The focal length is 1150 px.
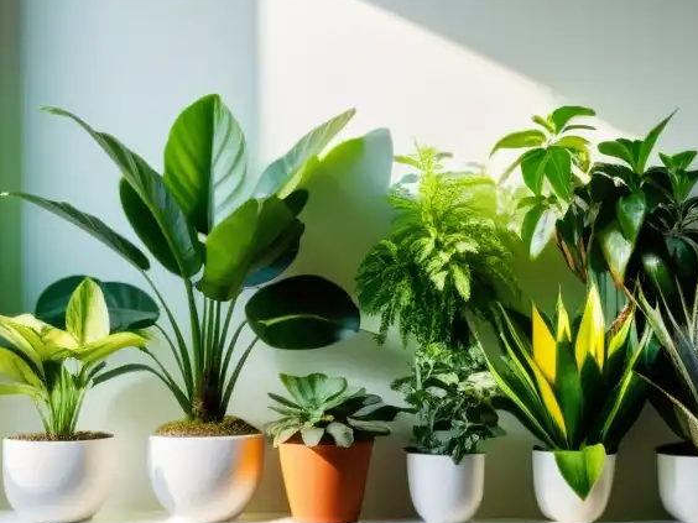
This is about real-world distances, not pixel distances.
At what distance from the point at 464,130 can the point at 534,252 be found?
0.38 metres

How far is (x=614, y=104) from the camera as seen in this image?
2560 mm

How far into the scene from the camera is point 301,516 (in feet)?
7.72

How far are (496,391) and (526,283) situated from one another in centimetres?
30

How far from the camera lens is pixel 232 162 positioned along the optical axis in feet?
8.07

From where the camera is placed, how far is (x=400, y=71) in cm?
258

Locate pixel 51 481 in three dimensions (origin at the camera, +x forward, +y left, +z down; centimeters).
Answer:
(231, 59, 44)

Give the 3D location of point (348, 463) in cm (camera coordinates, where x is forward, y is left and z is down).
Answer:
(232, 0, 41)

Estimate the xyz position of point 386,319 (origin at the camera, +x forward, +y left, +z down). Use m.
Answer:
(2.37, -0.08, 0.12)

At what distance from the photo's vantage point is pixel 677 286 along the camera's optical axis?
7.63 ft

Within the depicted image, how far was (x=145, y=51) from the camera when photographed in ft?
8.59

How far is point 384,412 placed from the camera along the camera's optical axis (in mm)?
2381

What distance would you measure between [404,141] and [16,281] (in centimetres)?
92

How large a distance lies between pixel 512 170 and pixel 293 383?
65cm

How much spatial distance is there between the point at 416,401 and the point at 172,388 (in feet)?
1.68

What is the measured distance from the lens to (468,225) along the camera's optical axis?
237cm

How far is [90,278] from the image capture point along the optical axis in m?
2.30

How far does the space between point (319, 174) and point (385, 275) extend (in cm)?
33
